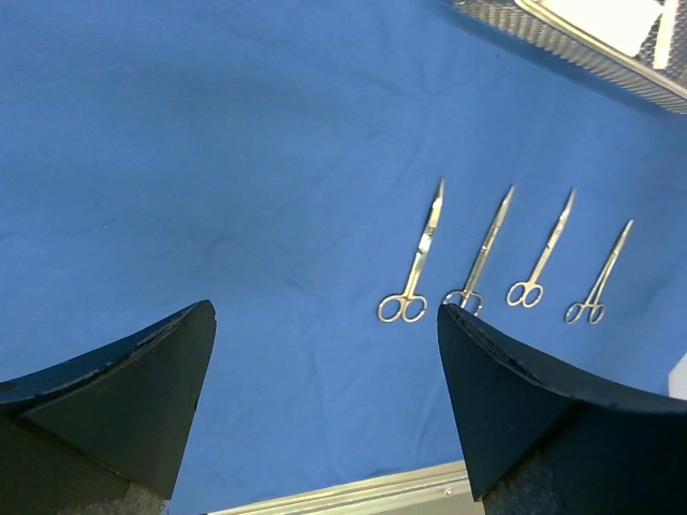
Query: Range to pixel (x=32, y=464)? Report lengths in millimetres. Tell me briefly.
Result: From the viewpoint of this photo, pixel (x=32, y=464) is 63mm away.
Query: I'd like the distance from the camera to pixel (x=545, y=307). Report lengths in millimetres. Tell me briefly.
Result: From the lens, pixel (x=545, y=307) is about 482mm away.
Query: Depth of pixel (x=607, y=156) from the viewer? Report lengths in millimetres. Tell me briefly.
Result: The distance between the lens and pixel (x=607, y=156) is 422mm.
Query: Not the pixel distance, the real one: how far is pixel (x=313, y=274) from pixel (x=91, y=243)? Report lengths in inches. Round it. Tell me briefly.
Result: The vector from pixel (x=313, y=274) to pixel (x=91, y=243) has a length of 6in.
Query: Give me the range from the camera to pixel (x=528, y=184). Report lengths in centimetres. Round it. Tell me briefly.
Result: Looking through the camera, pixel (x=528, y=184) is about 39cm away.
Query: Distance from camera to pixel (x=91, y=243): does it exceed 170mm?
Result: Yes
